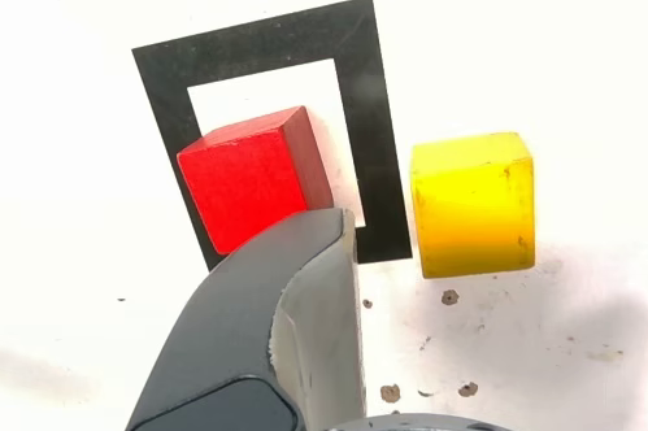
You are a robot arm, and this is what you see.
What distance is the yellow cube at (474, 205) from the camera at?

about 16.9 centimetres

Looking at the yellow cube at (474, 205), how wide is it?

about 3.9 centimetres

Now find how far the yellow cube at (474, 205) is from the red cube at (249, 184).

about 7.7 centimetres

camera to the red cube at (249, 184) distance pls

about 17.7 centimetres

